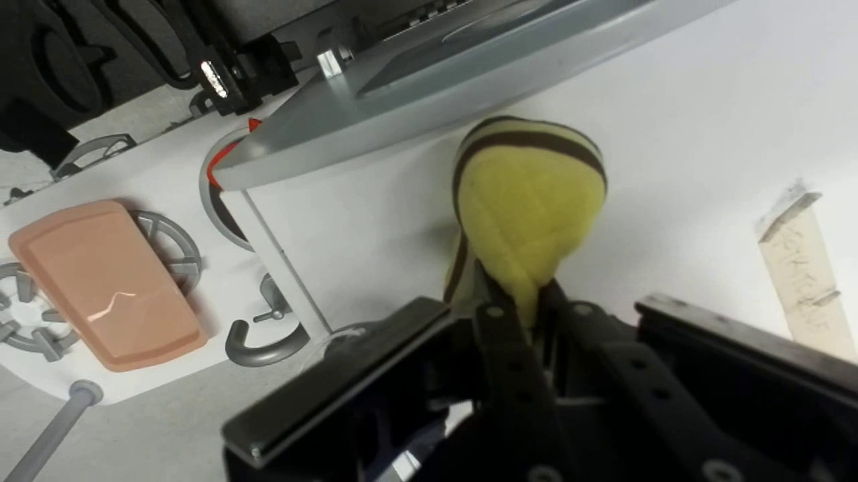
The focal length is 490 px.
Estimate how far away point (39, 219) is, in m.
0.542
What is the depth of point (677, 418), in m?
0.083
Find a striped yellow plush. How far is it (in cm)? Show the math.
Location: (528, 176)
Edges: (495, 279), (549, 122)
Apparent size = √((549 - 495)² + (279 - 122)²) = 166 px
True size ≈ 5.2 cm
Depth = focal length · true size / apparent size = 490 · 5.2 / 166 = 15.3 cm
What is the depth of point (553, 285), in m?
0.147
